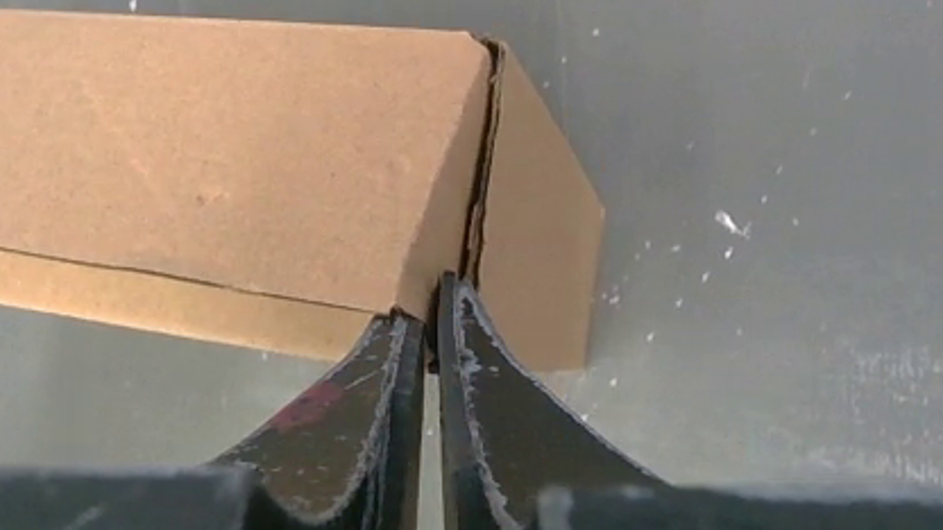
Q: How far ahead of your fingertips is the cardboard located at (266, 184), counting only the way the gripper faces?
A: About 1.7 centimetres.
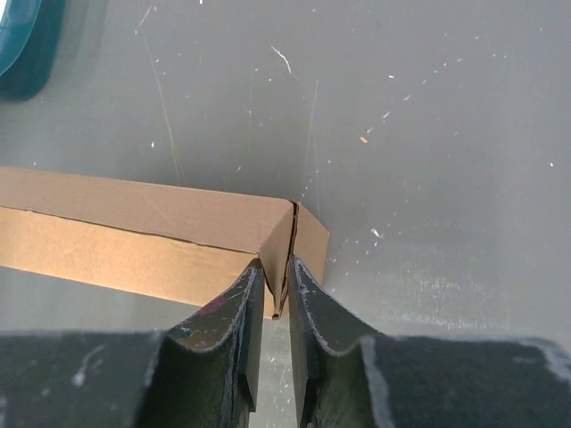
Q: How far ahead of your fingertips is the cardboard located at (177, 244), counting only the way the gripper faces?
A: About 2.3 centimetres.
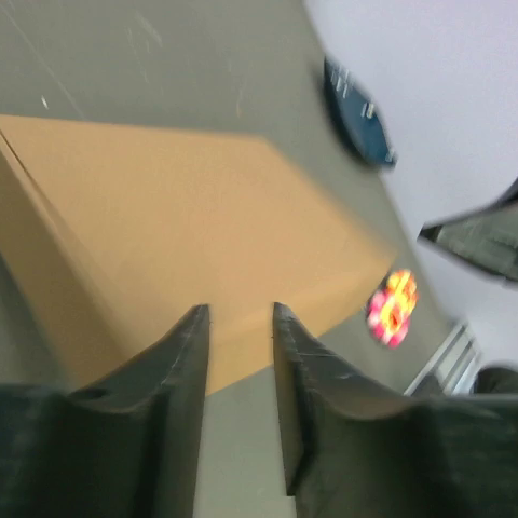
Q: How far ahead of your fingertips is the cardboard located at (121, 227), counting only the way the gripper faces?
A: About 7.3 centimetres.
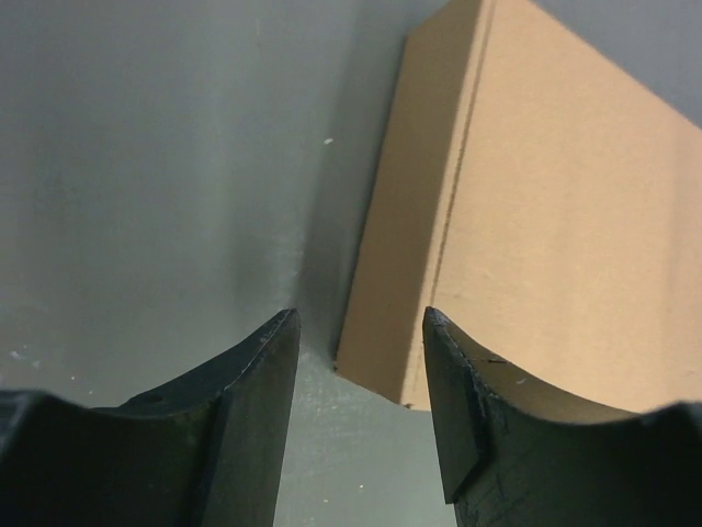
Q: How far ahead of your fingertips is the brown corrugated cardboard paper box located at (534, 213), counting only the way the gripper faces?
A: About 6.3 centimetres.
